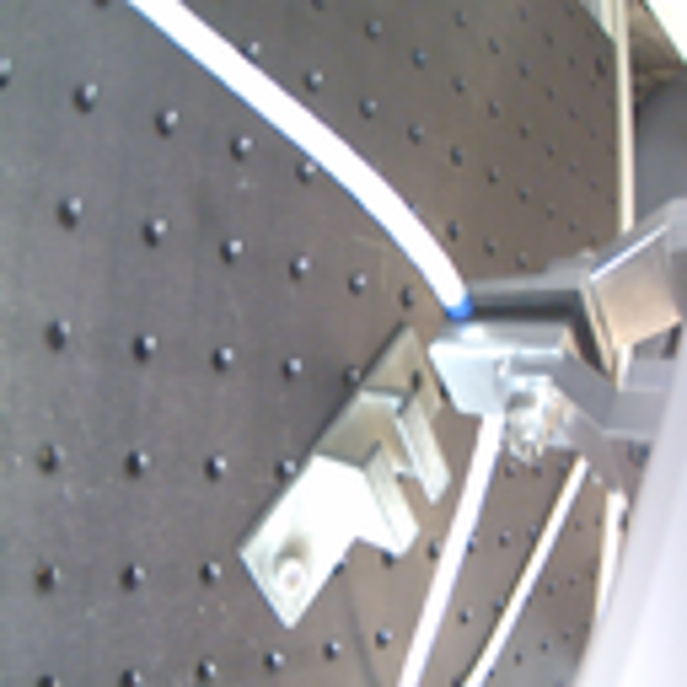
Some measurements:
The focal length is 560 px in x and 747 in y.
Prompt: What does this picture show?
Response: A close-up of a dark board covered in rows of small holes, with a silvery metal bracket fixed to it, white cables, and a metal gripper-like part at the right.

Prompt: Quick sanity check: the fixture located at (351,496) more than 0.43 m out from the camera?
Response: no

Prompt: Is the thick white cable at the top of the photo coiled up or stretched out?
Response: Stretched out in a gentle curve

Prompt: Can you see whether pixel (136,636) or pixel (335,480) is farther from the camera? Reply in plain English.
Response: I'd go with pixel (335,480).

